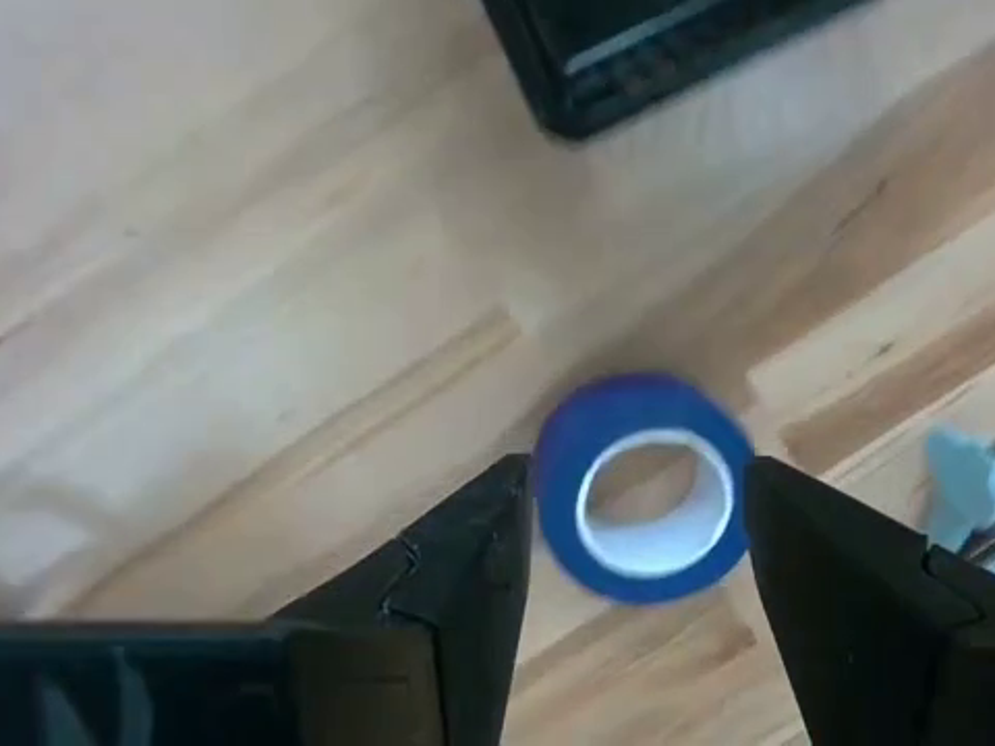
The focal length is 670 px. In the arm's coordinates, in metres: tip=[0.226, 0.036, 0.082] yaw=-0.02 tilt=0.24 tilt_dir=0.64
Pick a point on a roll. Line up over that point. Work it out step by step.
Roll: pixel (622, 564)
Spot straight below the gripper: (560, 391)
Offset right in the picture ~ 0.014 m
Offset up in the picture ~ -0.045 m
Picture right, in the arm's axes = (cos(yaw), sin(yaw)) = (cos(-0.02), sin(-0.02)) = (1.000, -0.020)
Picture up, in the arm's axes = (-sin(yaw), cos(yaw)) = (0.020, 1.000)
Move = offset right * picture right + offset up * picture up = 0.014 * (1.000, -0.020) + (-0.045) * (0.020, 1.000) = (0.013, -0.045) m
Goal = tip + move = (0.226, 0.036) + (0.013, -0.045) = (0.239, -0.009) m
Distance to move = sqrt(0.013**2 + (-0.045)**2) = 0.047 m
Lined up to begin with (within 0.02 m)? 0.047 >= 0.02, so no
